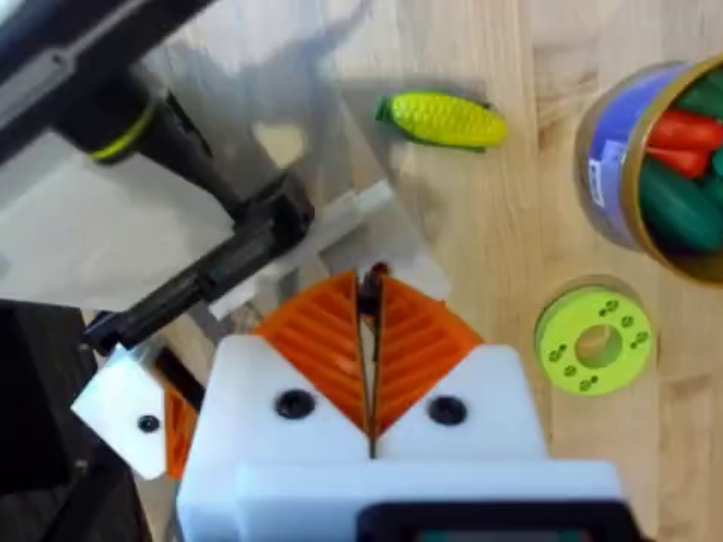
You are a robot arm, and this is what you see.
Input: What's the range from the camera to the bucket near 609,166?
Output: I'd estimate 0.342 meters.
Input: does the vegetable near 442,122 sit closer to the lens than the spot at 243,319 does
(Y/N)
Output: Y
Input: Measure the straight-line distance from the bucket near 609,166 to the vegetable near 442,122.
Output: That's roughly 0.108 meters.
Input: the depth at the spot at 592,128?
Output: 0.373 meters from the camera.
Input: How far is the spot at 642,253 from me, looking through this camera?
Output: 0.430 meters.
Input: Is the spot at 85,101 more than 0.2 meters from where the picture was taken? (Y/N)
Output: N
